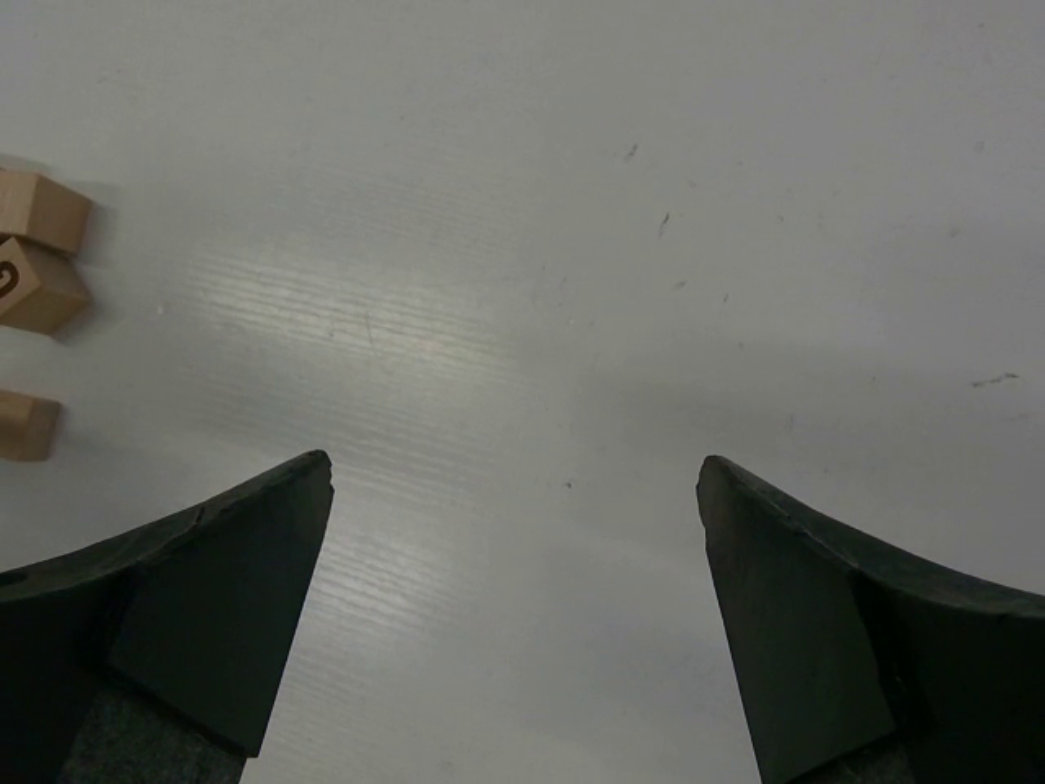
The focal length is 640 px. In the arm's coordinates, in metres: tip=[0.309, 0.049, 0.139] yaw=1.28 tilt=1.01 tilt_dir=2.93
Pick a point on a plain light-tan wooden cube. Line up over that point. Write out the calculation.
Plain light-tan wooden cube: pixel (26, 417)
Where the gripper would land: (565, 469)
Gap right in the picture ≈ -0.248 m
Gap up in the picture ≈ 0.023 m
Picture right, in the arm's axes = (cos(yaw), sin(yaw)) = (cos(1.28), sin(1.28)) = (0.287, 0.958)
Picture up, in the arm's axes = (-sin(yaw), cos(yaw)) = (-0.958, 0.287)
Move = gap right × picture right + gap up × picture up = -0.248 × (0.287, 0.958) + 0.023 × (-0.958, 0.287) = (-0.093, -0.231) m
Goal = tip + move = (0.309, 0.049) + (-0.093, -0.231) = (0.216, -0.182) m
Length of the move = √((-0.093)² + (-0.231)²) = 0.249 m
Lined up to begin with (within 0.02 m)? 0.249 ≥ 0.02, so no
